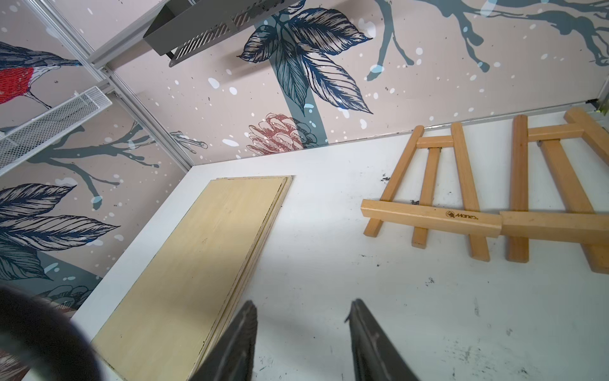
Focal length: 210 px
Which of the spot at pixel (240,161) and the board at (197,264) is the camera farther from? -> The spot at pixel (240,161).
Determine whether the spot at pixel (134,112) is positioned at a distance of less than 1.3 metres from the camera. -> Yes.
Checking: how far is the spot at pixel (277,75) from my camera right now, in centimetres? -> 57.1 centimetres.
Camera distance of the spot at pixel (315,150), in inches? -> 25.1 inches.
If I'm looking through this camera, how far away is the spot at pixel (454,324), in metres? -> 0.272 metres.
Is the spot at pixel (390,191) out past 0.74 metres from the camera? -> No.
